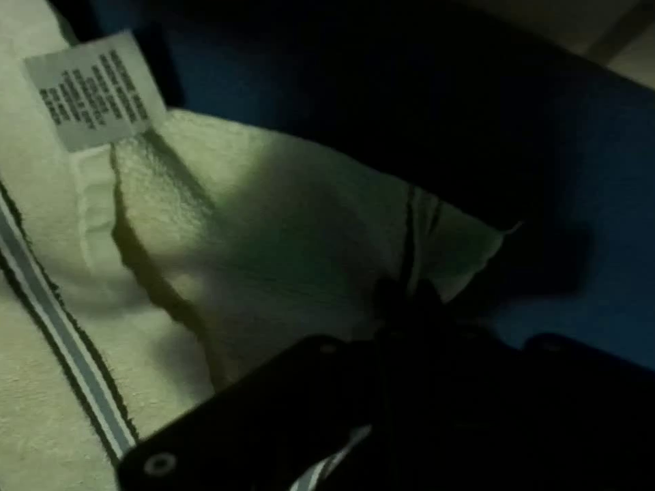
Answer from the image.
Where along the depth axis is the towel seen at (260, 225), counting from the camera?
(A) 17.3 centimeters (B) 28.9 centimeters

A

If you stretched a string from the towel seen at (260, 225) straight to the spot at (277, 274), how long would it be in centimeters?

1.8 centimeters

I need to know: is the spot at (40, 408) nearer the camera than the spot at (93, 140) is?
(A) No (B) Yes

A

If you measured straight from the spot at (40, 408) to the spot at (348, 279) with a ruler, what would you get?
(A) 7.3 centimeters (B) 23.9 centimeters (C) 13.3 centimeters (D) 4.1 centimeters

C

Estimate the real-world distance between the spot at (653, 143) and the spot at (230, 194).
(A) 31.1 centimeters (B) 14.3 centimeters

B

Give me the range from the camera to the spot at (277, 274).
(A) 17.4 centimeters (B) 30.6 centimeters (C) 5.6 centimeters (D) 9.9 centimeters

A

Work out how far the spot at (234, 150) is from the camera's viewpoint.
(A) 8.4 centimeters (B) 17.0 centimeters (C) 11.9 centimeters

B

How distant is the spot at (234, 150) from the spot at (93, 140)?
(A) 2.3 centimeters (B) 4.6 centimeters

B

